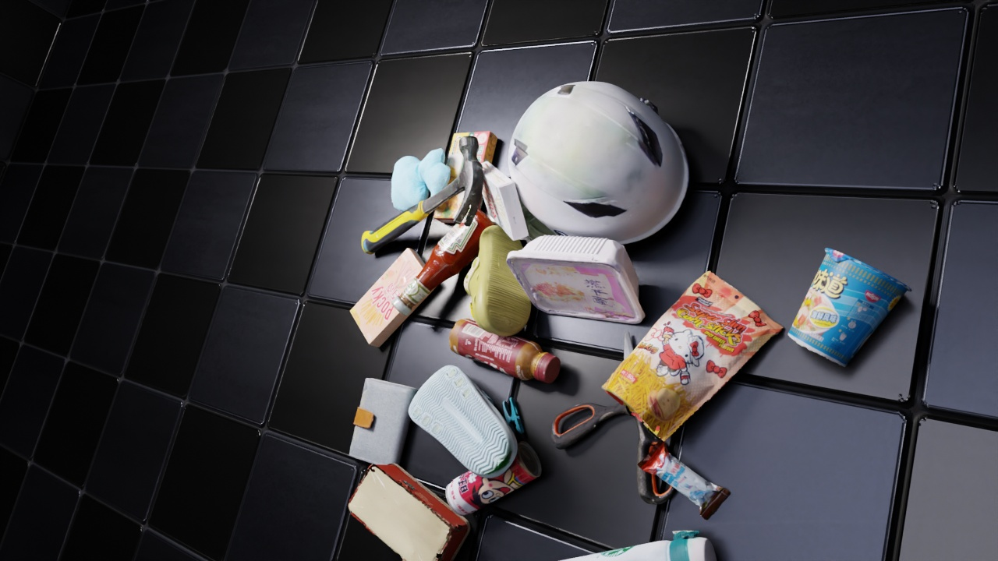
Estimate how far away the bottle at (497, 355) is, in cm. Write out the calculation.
Edges: (449, 334), (559, 372)
Physical size ≈ 17.0 cm
Size in pixels = sqrt((559 - 449)^2 + (372 - 334)^2) = 116 px
Focal length ≈ 720 px
Distance = focal length * physical size / size in pixels = 720 * 17.0 / 116 = 105.5 cm
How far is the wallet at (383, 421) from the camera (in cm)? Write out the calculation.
Edges: (389, 381), (371, 463)
Physical size ≈ 13.5 cm
Size in pixels = sqrt((389 - 371)^2 + (463 - 381)^2) = 84 px
Distance = focal length * physical size / size in pixels = 720 * 13.5 / 84 = 115.7 cm
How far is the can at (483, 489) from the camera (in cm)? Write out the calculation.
Edges: (448, 504), (537, 454)
Physical size ≈ 14.2 cm
Size in pixels = sqrt((537 - 448)^2 + (504 - 454)^2) = 102 px
Distance = focal length * physical size / size in pixels = 720 * 14.2 / 102 = 100.2 cm
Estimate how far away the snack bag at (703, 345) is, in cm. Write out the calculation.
Edges: (746, 296), (632, 415)
Physical size ≈ 20.5 cm
Size in pixels = sqrt((746 - 632)^2 + (415 - 296)^2) = 165 px
Distance = focal length * physical size / size in pixels = 720 * 20.5 / 165 = 89.5 cm
